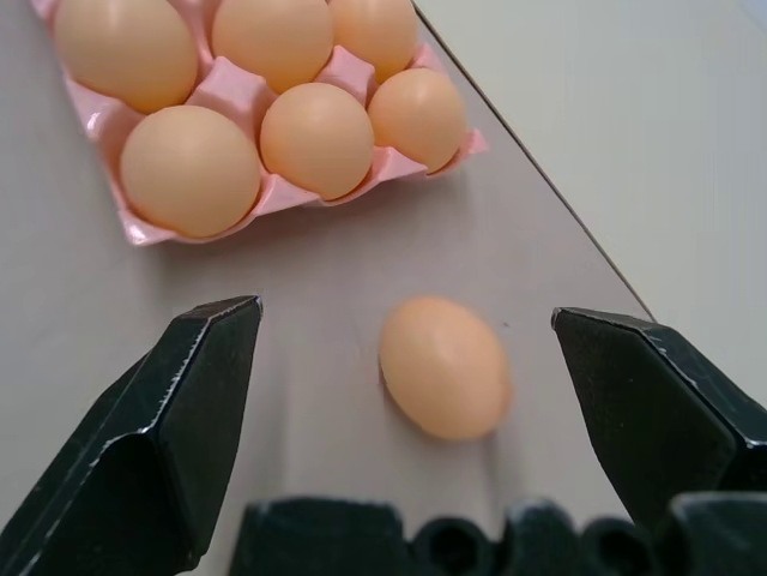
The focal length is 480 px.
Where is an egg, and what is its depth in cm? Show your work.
Pixel: (189, 168)
Endpoints: (126, 145), (255, 196)
Size in pixels = √((255 − 126)² + (196 − 145)²) = 139 px
Physical size ≈ 4.0 cm
Distance from the camera = focal length × physical size / size in pixels = 480 × 4.0 / 139 = 13.8 cm
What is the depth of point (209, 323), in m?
0.073
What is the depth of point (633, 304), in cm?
22.2
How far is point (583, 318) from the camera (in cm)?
9.0
